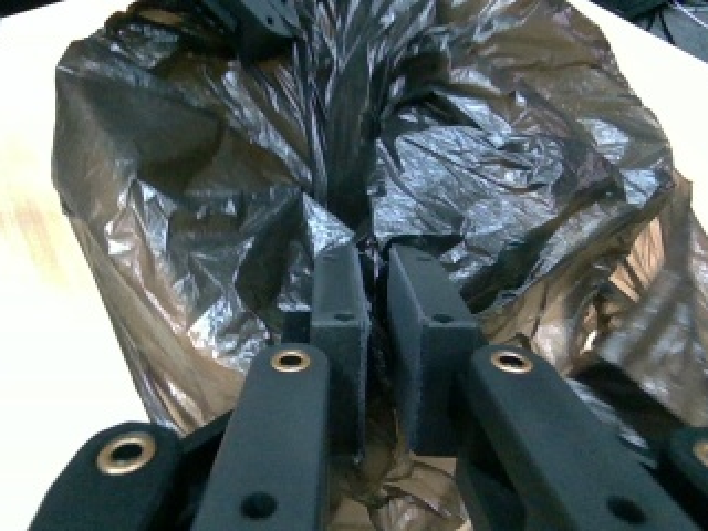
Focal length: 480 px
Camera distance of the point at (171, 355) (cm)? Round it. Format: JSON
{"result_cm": 12}
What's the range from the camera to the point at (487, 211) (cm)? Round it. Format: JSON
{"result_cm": 13}
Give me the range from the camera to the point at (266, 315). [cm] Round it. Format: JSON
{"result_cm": 12}
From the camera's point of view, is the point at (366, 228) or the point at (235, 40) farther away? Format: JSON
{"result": "point at (235, 40)"}
